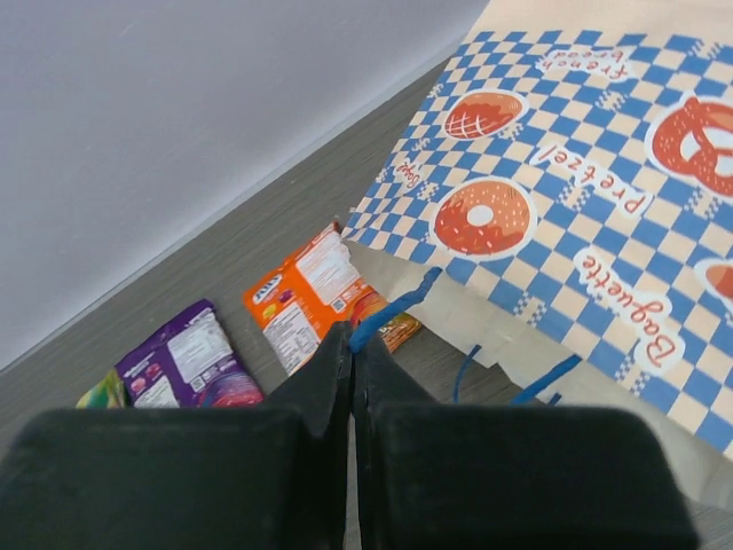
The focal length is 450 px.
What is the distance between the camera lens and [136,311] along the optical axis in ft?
1.869

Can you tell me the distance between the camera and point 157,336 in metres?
0.500

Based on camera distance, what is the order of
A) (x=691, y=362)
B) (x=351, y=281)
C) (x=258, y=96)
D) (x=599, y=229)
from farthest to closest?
(x=258, y=96)
(x=351, y=281)
(x=599, y=229)
(x=691, y=362)

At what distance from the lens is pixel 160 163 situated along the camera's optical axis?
505mm

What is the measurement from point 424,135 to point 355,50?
29.3cm

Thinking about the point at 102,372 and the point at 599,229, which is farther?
the point at 102,372

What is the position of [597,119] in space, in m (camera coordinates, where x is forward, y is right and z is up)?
(0.223, 0.119, 0.080)

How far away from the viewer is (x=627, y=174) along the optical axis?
20.9 cm

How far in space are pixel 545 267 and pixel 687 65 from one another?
130 millimetres

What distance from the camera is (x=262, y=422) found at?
0.035m

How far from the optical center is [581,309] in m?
0.193

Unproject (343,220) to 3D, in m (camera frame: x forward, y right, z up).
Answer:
(0.499, -0.019, 0.066)

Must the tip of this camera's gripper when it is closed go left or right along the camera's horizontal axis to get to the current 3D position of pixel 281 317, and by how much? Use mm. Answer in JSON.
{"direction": "left", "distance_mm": 79}

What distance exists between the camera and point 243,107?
0.496 m

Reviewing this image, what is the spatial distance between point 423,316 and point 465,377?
6.5 cm

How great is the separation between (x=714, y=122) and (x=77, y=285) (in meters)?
0.663

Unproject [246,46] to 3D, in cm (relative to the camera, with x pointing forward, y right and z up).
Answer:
(44.6, -11.3, 23.4)

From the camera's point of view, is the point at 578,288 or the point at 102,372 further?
the point at 102,372

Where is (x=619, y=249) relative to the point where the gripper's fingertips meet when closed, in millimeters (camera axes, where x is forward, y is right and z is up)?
(48, 117, 32)

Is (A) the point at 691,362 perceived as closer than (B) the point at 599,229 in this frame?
Yes

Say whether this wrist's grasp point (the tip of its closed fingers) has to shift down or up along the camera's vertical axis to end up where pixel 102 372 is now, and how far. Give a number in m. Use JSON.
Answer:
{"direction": "down", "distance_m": 0.097}

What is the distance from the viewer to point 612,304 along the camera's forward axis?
0.628 ft

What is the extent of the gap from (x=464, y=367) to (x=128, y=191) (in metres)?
0.418

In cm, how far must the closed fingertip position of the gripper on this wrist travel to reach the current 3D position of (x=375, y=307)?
27.8

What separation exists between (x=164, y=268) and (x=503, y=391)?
1.437 ft

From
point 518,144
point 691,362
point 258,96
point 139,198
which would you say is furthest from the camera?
point 139,198

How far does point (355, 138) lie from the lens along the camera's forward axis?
535 mm
